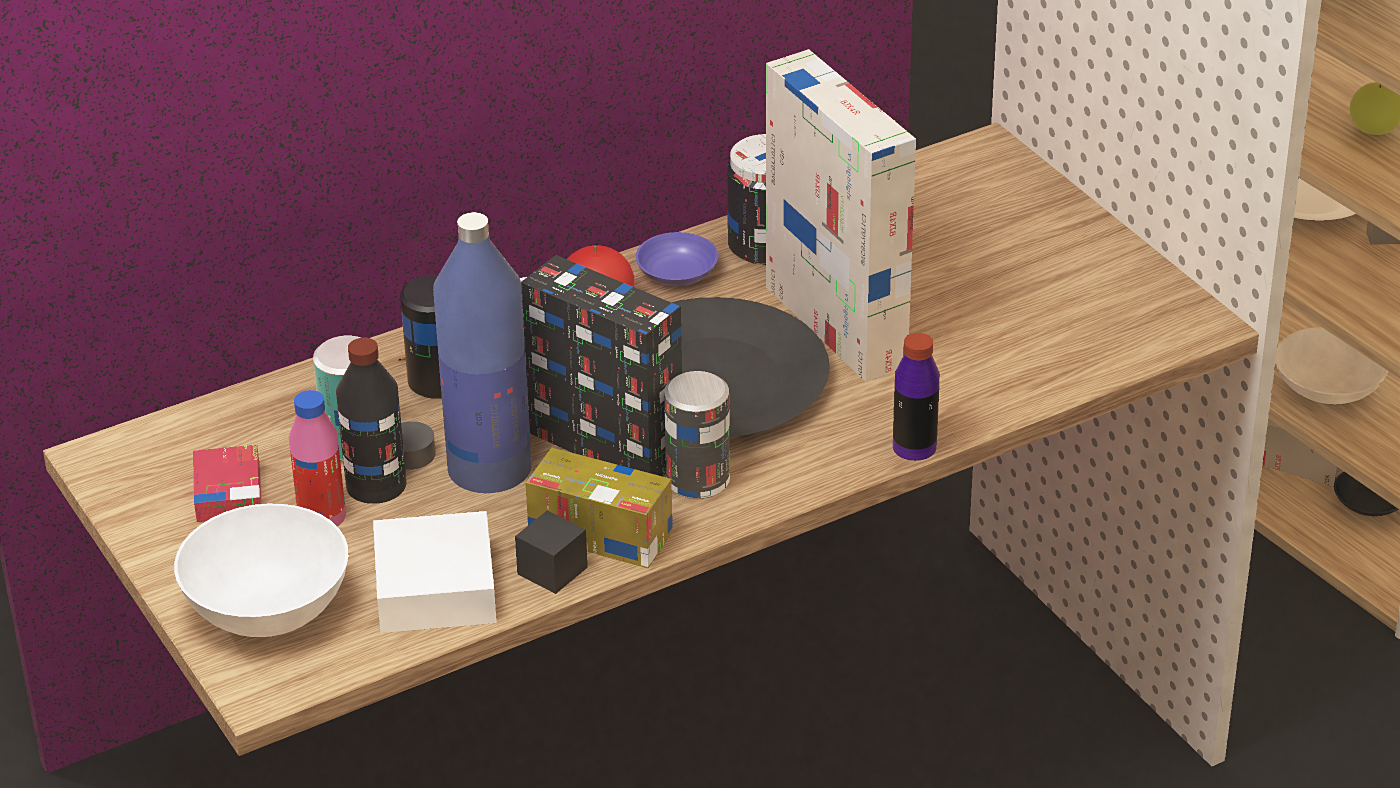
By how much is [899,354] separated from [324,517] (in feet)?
2.20

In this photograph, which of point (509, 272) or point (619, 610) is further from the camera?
point (619, 610)

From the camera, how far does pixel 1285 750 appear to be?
150.58 inches

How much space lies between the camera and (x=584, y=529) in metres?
3.08

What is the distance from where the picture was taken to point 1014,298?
3.47m

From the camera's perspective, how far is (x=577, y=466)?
3.13 metres

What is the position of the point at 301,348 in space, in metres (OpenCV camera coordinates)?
(-0.472, -0.054, 3.668)

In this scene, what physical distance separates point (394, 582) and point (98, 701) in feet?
2.98

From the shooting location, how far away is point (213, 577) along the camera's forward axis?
10.095 feet

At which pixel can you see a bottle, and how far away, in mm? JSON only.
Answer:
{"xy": [370, 427], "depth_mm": 3135}

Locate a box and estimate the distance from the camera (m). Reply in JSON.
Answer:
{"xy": [839, 212], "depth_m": 3.273}

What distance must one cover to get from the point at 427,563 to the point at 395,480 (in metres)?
0.17

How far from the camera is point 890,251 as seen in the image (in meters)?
3.26

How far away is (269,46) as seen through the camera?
341.6cm

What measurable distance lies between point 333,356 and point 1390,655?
152.1 cm

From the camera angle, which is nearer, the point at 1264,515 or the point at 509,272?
the point at 509,272

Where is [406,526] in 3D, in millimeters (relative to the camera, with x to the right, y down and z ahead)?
(-293, 132, 3094)

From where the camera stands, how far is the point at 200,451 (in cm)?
322.5

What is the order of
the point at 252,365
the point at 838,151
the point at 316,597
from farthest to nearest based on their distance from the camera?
1. the point at 252,365
2. the point at 838,151
3. the point at 316,597
